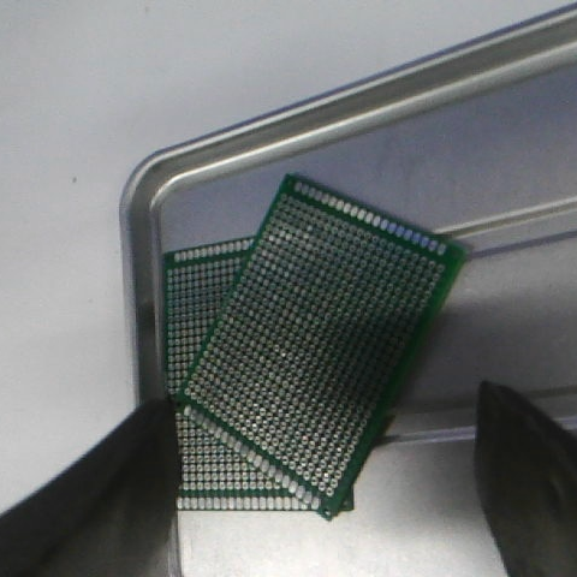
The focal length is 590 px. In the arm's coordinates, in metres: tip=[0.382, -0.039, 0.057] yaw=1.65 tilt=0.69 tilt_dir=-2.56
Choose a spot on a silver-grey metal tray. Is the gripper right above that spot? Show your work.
Silver-grey metal tray: pixel (541, 141)
Spot straight below the gripper: (397, 430)
Error right in the image ≈ 0.044 m
Error up in the image ≈ 0.074 m
Image right, in the arm's axes = (cos(yaw), sin(yaw)) = (cos(1.65), sin(1.65)) = (-0.079, 0.997)
Image up, in the arm's axes = (-sin(yaw), cos(yaw)) = (-0.997, -0.079)
Move = error right · image right + error up · image up = 0.044 · (-0.079, 0.997) + 0.074 · (-0.997, -0.079) = (-0.077, 0.038) m
New position = tip + move = (0.382, -0.039) + (-0.077, 0.038) = (0.305, -0.001) m
Distance to move = √((-0.077)² + 0.038²) = 0.086 m
Lined up (within 0.02 m)? 0.086 ≥ 0.02, so no
